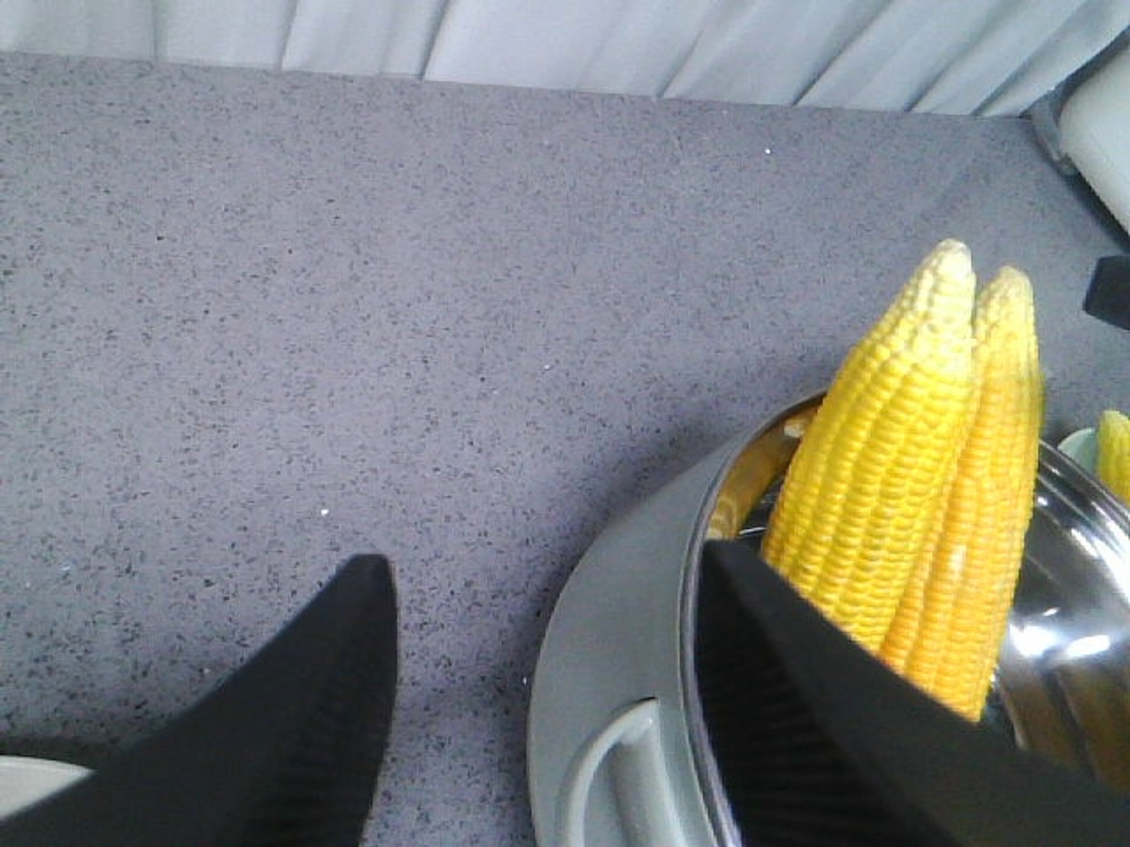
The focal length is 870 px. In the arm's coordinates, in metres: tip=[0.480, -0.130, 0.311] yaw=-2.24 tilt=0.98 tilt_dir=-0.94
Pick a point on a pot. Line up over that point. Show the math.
Pot: pixel (622, 757)
Going straight down, the gripper lands at: (273, 806)
Gap right in the picture ≈ 0.077 m
Gap up in the picture ≈ 0.005 m
Picture right, in the arm's axes = (cos(yaw), sin(yaw)) = (cos(-2.24), sin(-2.24)) = (-0.620, -0.784)
Picture up, in the arm's axes = (-sin(yaw), cos(yaw)) = (0.784, -0.620)
Move = gap right * picture right + gap up * picture up = 0.077 * (-0.620, -0.784) + 0.005 * (0.784, -0.620) = (-0.044, -0.063) m
Goal = tip + move = (0.480, -0.130) + (-0.044, -0.063) = (0.436, -0.193) m
Distance to move = sqrt((-0.044)^2 + (-0.063)^2) = 0.077 m
Already lined up (within 0.02 m)? 0.077 >= 0.02, so no
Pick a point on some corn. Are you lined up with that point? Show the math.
Corn: pixel (866, 489)
Going straight down, the gripper lands at: (273, 806)
Gap right in the picture ≈ 0.139 m
Gap up in the picture ≈ 0.077 m
Picture right, in the arm's axes = (cos(yaw), sin(yaw)) = (cos(-2.24), sin(-2.24)) = (-0.620, -0.784)
Picture up, in the arm's axes = (-sin(yaw), cos(yaw)) = (0.784, -0.620)
Move = gap right * picture right + gap up * picture up = 0.139 * (-0.620, -0.784) + 0.077 * (0.784, -0.620) = (-0.026, -0.157) m
Goal = tip + move = (0.480, -0.130) + (-0.026, -0.157) = (0.454, -0.287) m
Distance to move = sqrt((-0.026)^2 + (-0.157)^2) = 0.159 m
Lined up (within 0.02 m)? 0.159 >= 0.02, so no
